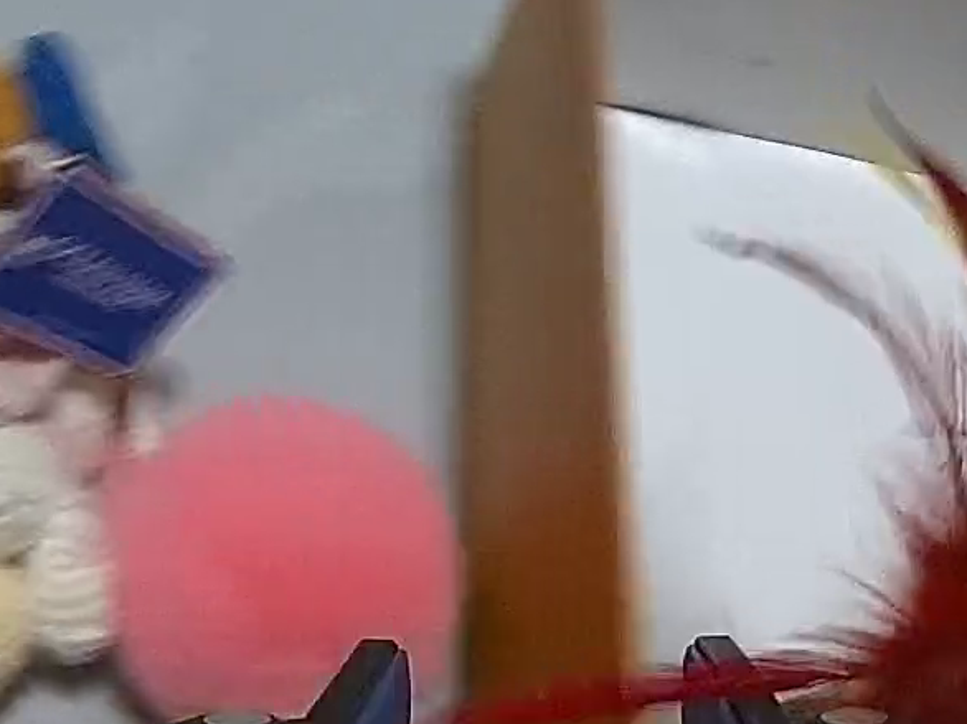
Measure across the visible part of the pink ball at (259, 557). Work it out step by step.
True size ~ 7.0 cm
Opposite edges: (112, 574), (455, 536)
Size in the image = sqrt((455 - 112)**2 + (574 - 536)**2) = 345 px
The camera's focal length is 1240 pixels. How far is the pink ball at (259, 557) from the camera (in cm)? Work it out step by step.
Depth = focal length * true size / size in the image = 1240 * 7.0 / 345 = 25.2 cm
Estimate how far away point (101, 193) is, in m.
0.221
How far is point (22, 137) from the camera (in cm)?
22.2
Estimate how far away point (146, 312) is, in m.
0.246
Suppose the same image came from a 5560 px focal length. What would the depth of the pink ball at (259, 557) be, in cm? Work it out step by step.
Depth = focal length * true size / size in the image = 5560 * 7.0 / 345 = 112.8 cm
